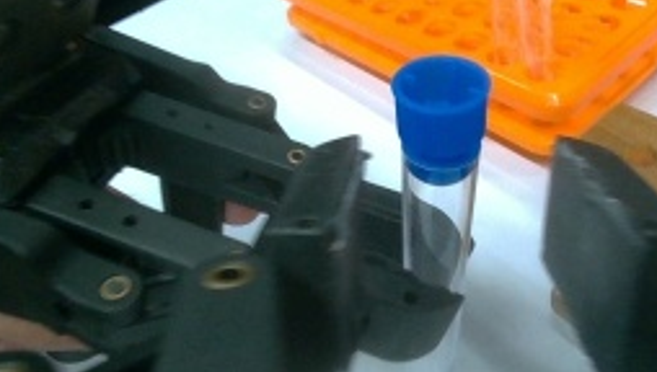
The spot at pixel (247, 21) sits 45.7 cm from the camera.
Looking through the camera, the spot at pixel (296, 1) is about 37.4 cm away.
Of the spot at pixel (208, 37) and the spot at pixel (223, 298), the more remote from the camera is the spot at pixel (208, 37).
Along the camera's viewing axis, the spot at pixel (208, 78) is 16.2 cm out.
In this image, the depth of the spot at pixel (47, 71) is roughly 14.9 cm.
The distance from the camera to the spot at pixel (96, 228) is 11.8 cm.
